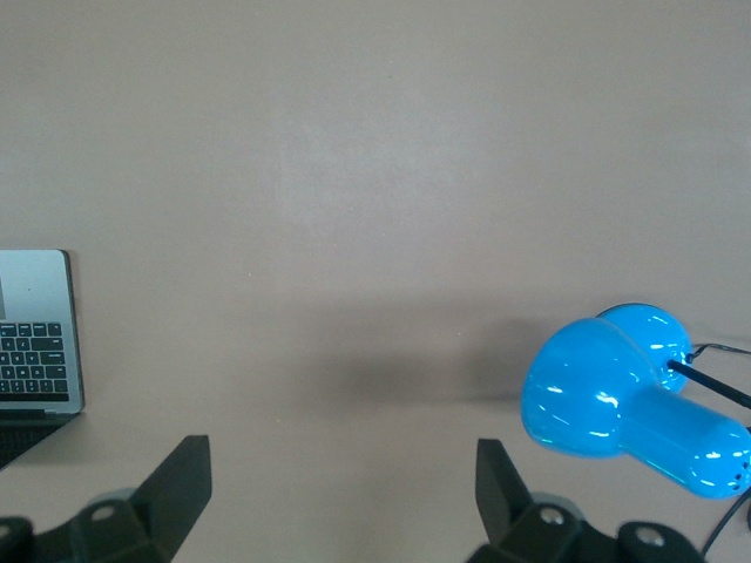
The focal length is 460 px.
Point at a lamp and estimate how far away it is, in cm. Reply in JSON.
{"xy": [599, 399], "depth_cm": 32.7}
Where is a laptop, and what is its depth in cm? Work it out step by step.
Location: (40, 366)
Edges: (42, 250), (42, 439)
Size in pixels = 439 - 250 = 189 px
Physical size ≈ 22.8 cm
Depth = focal length · physical size / size in pixels = 460 · 22.8 / 189 = 55.5 cm
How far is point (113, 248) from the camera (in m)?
0.56
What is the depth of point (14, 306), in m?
0.56
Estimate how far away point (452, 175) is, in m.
0.54
